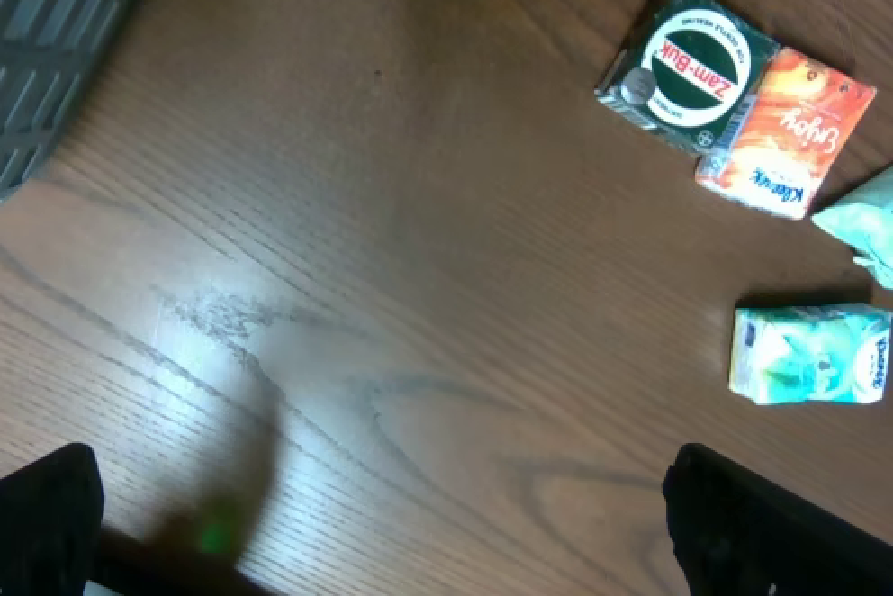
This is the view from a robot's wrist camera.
- Which way should the wrist camera pan, left or right, to bring the green Zam-Buk box at (x=688, y=65) to the middle of the image?
[A] left
[B] right
- B
- Suppose the orange box at (x=764, y=170) gets bumped rightward in the photo. Does that move it toward the centre?
[A] no
[B] yes
- A
